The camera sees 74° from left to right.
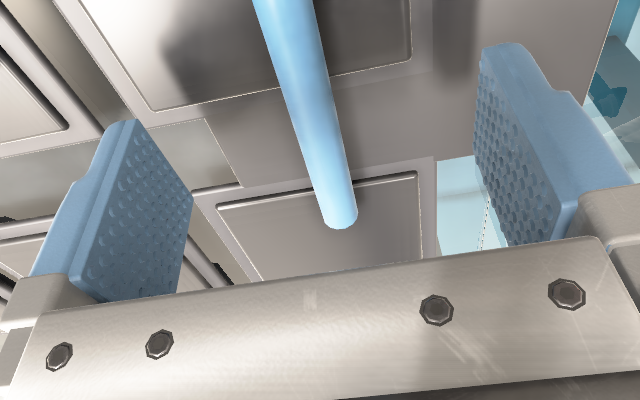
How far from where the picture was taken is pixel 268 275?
0.243 metres

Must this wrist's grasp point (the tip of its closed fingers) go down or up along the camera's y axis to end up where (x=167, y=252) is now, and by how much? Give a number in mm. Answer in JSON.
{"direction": "down", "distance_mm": 35}

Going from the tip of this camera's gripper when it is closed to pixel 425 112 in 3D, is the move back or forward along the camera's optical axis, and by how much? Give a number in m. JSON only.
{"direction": "forward", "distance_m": 0.029}

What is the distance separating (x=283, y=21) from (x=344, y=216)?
0.294 ft

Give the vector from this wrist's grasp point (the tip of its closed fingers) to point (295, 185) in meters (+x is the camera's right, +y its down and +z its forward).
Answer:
(-0.009, 0.013, 0.058)

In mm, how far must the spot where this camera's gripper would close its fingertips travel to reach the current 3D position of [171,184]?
48

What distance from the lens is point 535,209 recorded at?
0.089 m

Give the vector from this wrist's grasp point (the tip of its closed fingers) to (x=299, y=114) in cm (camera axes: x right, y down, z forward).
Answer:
(-0.5, -0.8, 0.9)

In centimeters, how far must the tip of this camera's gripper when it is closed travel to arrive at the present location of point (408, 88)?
4.3

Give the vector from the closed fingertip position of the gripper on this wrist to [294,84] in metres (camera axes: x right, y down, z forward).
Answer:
(-0.006, -0.015, -0.001)

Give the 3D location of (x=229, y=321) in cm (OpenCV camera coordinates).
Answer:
(-1.4, 1.9, 6.8)

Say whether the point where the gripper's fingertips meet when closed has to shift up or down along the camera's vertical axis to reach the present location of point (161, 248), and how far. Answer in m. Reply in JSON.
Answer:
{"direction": "down", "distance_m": 0.034}

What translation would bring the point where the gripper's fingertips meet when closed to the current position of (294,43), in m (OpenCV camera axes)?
(-0.006, -0.023, -0.012)

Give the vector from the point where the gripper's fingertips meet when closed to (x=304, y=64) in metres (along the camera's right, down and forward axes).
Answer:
(-0.003, -0.019, -0.006)

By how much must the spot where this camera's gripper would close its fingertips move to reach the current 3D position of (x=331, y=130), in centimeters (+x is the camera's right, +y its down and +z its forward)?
(0.5, -0.4, 1.6)

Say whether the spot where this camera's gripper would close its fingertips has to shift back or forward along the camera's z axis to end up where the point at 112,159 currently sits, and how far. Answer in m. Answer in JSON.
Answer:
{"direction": "back", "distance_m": 0.018}

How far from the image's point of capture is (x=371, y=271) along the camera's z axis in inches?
2.67

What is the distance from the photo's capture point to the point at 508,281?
0.062 meters
